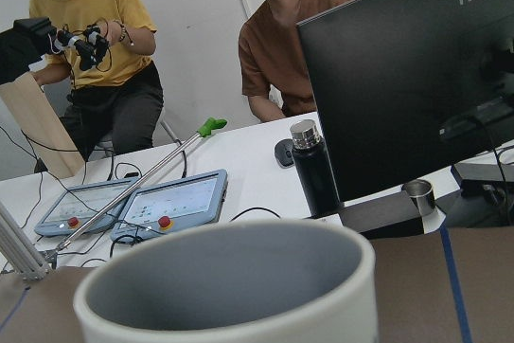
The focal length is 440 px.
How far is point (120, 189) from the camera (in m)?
1.33
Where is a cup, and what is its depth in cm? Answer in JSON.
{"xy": [245, 312], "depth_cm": 16.0}
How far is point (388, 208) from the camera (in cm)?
78.3
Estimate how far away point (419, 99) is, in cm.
65.0
